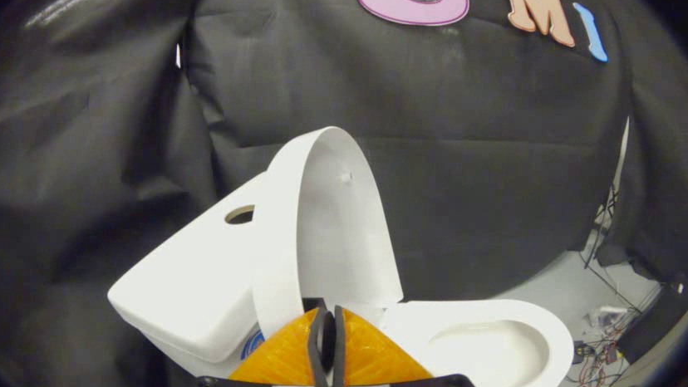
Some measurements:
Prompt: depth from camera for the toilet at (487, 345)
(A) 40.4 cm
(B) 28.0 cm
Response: (A)

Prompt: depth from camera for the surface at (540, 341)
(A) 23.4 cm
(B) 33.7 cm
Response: (B)

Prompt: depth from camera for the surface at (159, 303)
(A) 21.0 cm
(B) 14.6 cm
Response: (B)

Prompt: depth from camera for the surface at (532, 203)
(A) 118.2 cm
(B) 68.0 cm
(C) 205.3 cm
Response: (B)

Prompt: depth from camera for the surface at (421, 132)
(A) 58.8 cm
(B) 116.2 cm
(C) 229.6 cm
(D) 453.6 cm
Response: (A)

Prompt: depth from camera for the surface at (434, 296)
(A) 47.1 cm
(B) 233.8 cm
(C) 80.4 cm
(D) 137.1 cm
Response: (C)

